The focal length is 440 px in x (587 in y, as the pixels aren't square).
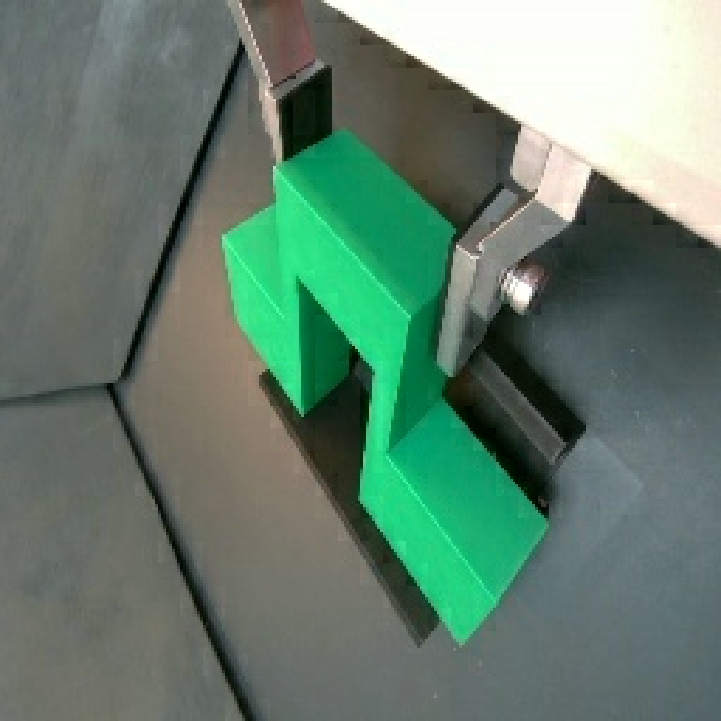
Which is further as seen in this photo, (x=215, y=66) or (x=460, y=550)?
(x=215, y=66)

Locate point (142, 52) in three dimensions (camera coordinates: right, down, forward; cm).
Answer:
(-13.7, -15.0, 28.3)

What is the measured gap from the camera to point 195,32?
280mm

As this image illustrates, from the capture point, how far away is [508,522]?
149mm

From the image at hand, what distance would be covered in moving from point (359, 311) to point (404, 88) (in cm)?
12.7

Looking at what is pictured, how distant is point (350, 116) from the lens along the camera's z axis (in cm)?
23.9

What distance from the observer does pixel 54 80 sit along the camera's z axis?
0.29 m

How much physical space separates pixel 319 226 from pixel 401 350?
1.50 inches

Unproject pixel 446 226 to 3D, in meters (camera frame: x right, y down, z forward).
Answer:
(0.029, -0.031, 0.138)

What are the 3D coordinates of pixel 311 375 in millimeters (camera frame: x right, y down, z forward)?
(-19, 5, 199)

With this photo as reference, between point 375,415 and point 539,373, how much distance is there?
3.00 inches

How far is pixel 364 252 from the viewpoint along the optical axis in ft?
0.42

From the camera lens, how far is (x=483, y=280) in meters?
0.11

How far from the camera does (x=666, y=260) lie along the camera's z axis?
0.16 metres

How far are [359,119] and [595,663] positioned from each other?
0.22 meters

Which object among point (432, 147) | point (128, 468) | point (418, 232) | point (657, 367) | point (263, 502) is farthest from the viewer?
point (128, 468)

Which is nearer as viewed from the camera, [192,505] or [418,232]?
[418,232]

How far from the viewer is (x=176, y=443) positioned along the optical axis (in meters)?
0.33

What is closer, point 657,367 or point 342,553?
point 657,367

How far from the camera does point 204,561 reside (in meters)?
0.31

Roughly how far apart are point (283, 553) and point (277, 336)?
11.7cm

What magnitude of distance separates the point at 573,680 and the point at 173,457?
274 mm

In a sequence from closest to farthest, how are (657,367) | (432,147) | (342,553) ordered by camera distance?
1. (657,367)
2. (432,147)
3. (342,553)
